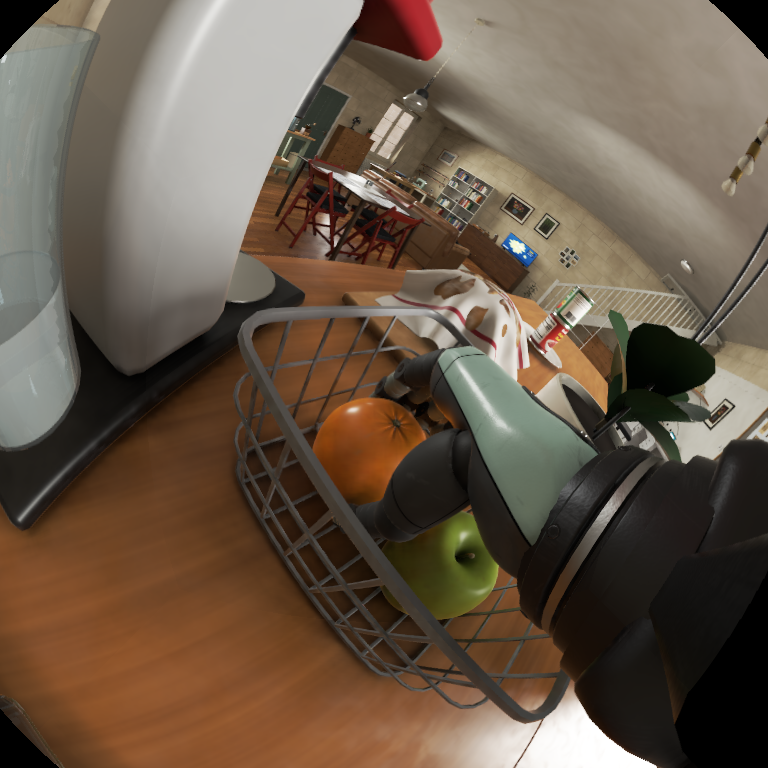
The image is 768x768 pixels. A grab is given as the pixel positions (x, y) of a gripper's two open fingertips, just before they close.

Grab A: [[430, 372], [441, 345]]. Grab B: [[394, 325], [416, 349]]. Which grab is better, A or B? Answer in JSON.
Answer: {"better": "A", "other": "off_balance"}

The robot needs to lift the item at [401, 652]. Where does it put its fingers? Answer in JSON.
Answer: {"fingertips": [[243, 534], [342, 486]]}

